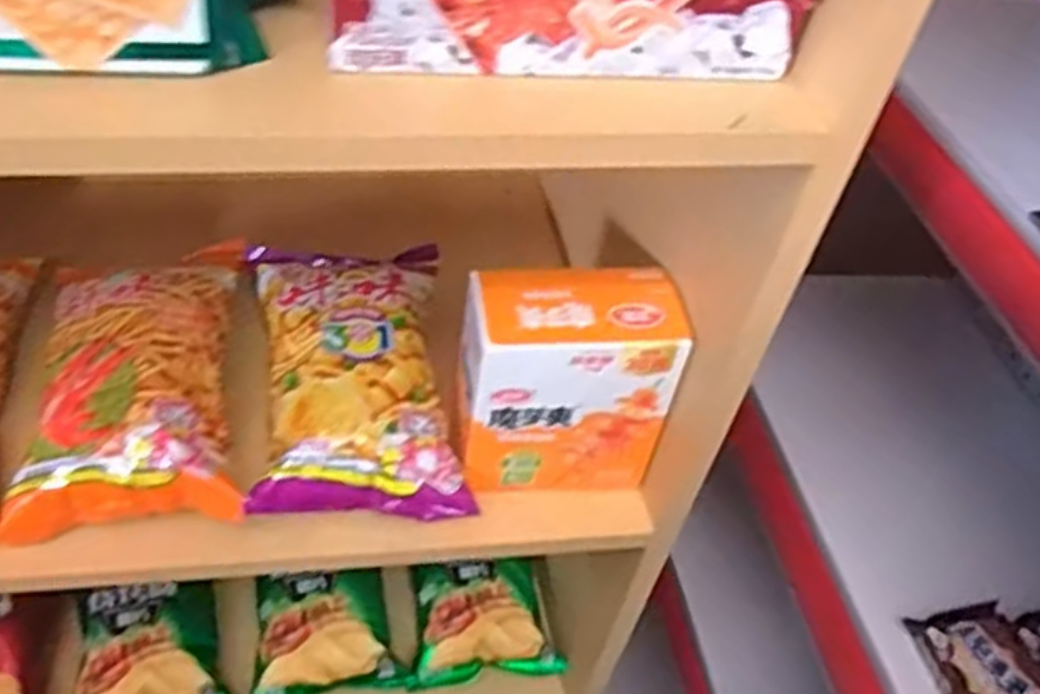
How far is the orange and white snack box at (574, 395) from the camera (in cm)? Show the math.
Endpoints: (460, 353), (691, 353)
True span ≈ 14.7 cm
Span in the image = 691 - 460 = 231 px
Focal length ≈ 920 px
Depth = focal length * true span / span in the image = 920 * 14.7 / 231 = 58.5 cm
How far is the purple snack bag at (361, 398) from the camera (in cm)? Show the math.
Endpoints: (428, 244), (428, 521)
True span ≈ 18.9 cm
Span in the image = 521 - 244 = 277 px
Depth = focal length * true span / span in the image = 920 * 18.9 / 277 = 62.8 cm
